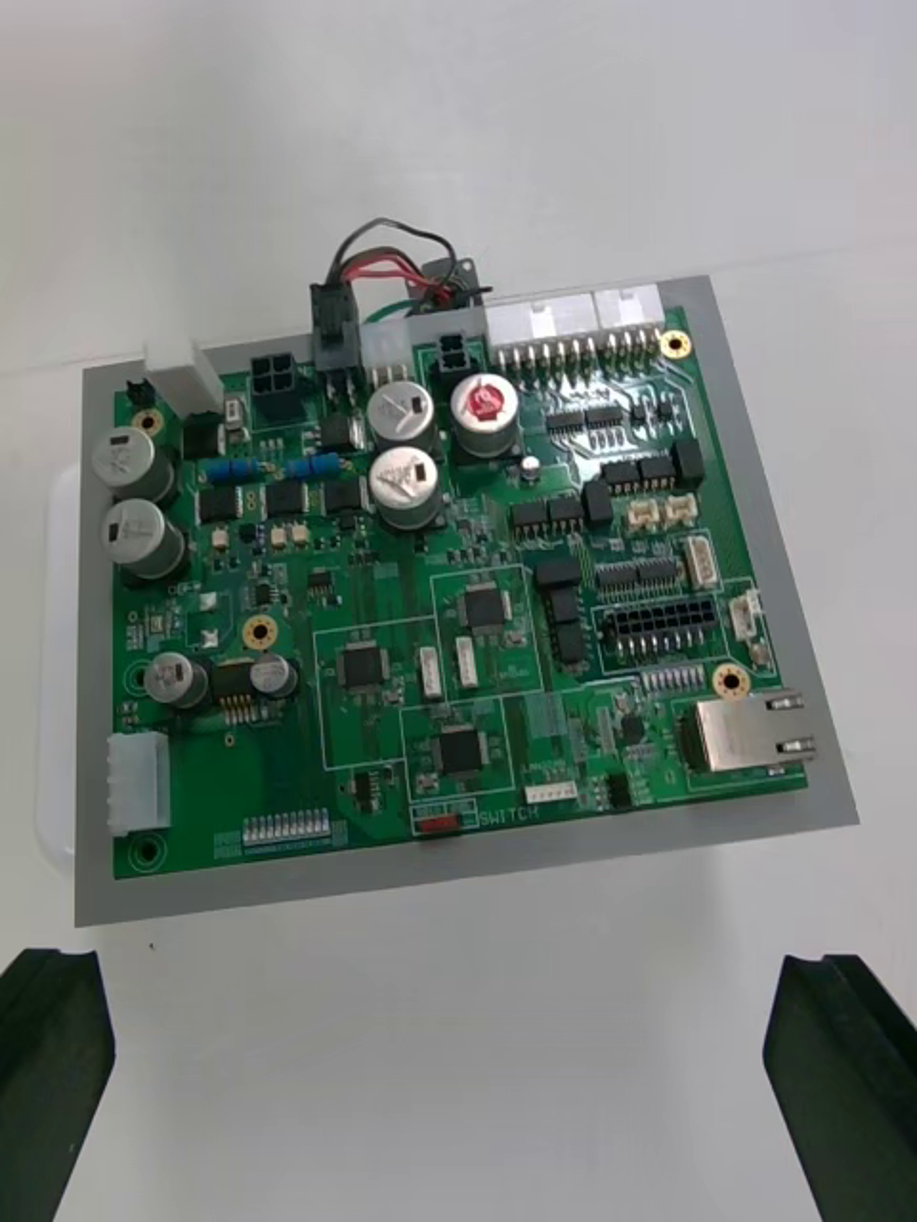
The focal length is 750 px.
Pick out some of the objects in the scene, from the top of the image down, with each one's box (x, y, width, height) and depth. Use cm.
gray flat plate: [76, 277, 782, 649], 17.8 cm
green circuit board: [113, 311, 693, 567], 19.5 cm

